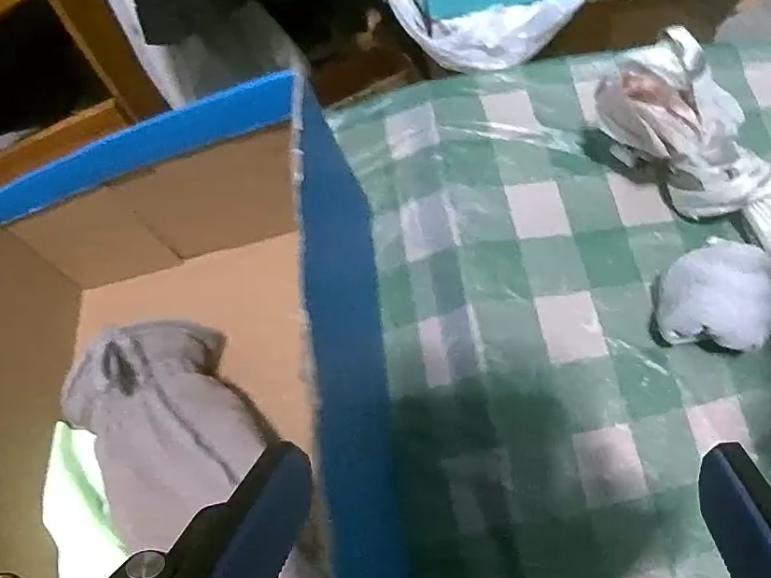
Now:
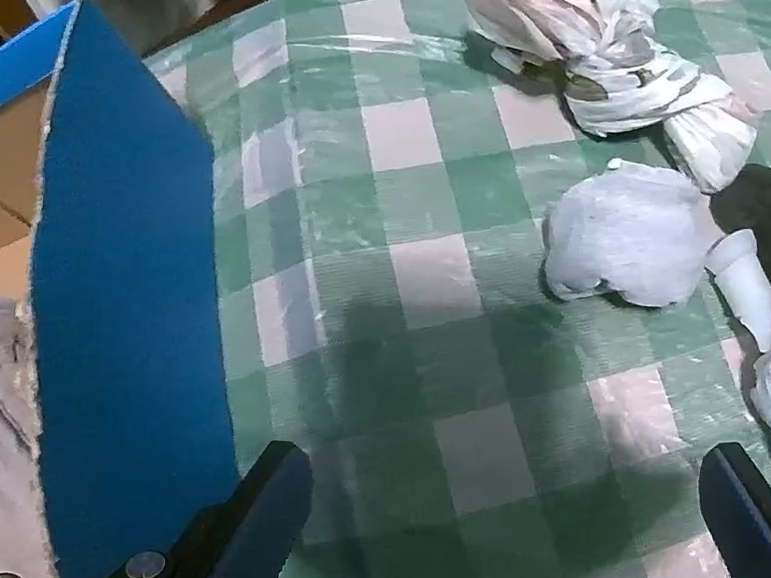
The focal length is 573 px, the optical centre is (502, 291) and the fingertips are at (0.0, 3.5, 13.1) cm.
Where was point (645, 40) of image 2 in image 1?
[732, 144]
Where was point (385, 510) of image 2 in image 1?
[534, 503]
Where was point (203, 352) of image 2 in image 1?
[372, 374]
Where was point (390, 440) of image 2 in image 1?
[537, 449]
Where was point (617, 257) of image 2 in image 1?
[715, 310]
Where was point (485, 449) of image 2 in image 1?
[610, 458]
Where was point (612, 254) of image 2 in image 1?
[712, 308]
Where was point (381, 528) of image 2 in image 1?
[531, 518]
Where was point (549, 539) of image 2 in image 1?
[657, 530]
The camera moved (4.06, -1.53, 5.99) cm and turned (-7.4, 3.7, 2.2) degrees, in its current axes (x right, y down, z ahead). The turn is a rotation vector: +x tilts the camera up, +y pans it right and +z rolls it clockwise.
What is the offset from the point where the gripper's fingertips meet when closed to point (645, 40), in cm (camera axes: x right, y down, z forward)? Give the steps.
Match in image 1: (732, 144)
Lens distortion: too large to triangulate
Depth ≈ 20.8 cm
Right of the camera ≈ 5.7 cm
Down from the camera ≈ -10.0 cm
Offset = (right, down, depth) - fingertips = (5.7, -10.0, 20.8) - (0.0, 3.5, 13.1) = (5.7, -13.5, 7.7) cm
Between the fingers? no
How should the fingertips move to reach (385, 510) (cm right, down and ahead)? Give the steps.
Match in image 1: (534, 503)
Lens distortion: too large to triangulate
Depth ≈ 18.5 cm
Right of the camera ≈ -4.0 cm
Down from the camera ≈ 7.5 cm
Offset = (right, down, depth) - fingertips = (-4.0, 7.5, 18.5) - (0.0, 3.5, 13.1) = (-4.0, 4.0, 5.4) cm
Between the fingers? no
